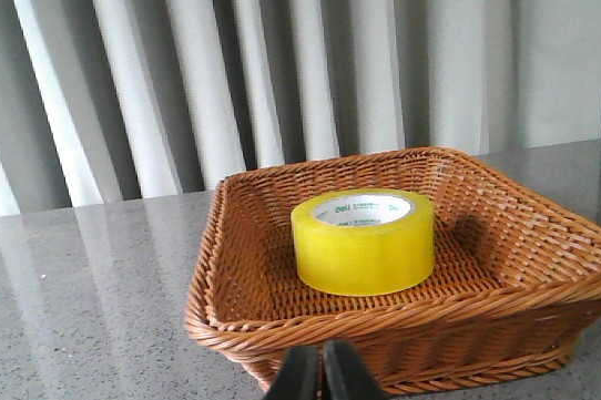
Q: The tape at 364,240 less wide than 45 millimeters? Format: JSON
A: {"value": false}
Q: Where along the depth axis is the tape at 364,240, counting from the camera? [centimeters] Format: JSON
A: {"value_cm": 37.9}
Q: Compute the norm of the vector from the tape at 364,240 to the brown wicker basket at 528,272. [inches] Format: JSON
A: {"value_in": 4.5}
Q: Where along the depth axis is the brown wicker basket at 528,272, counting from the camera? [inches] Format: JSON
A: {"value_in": 14.7}
